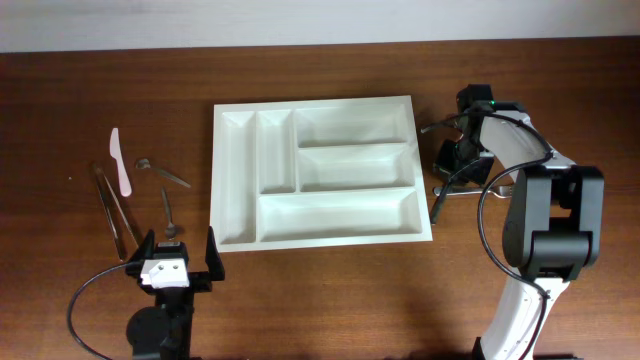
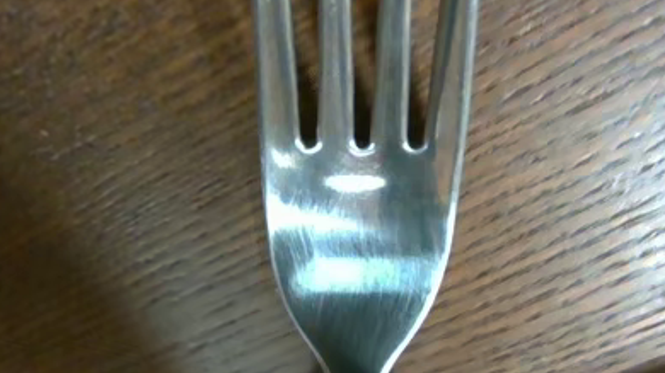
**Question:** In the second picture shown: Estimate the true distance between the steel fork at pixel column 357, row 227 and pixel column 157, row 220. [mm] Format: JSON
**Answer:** {"value_mm": 30}

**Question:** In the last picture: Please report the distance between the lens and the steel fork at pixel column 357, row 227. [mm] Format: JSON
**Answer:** {"value_mm": 76}

